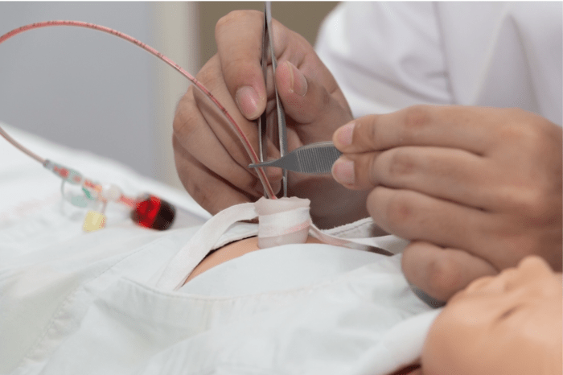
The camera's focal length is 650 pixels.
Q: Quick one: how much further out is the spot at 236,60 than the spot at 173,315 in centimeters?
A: 6.8cm
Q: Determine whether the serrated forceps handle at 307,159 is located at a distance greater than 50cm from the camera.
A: No
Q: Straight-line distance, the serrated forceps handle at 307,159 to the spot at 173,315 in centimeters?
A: 10.0cm
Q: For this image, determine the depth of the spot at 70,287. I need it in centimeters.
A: 35.2cm
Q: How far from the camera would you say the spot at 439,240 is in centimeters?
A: 27.1cm
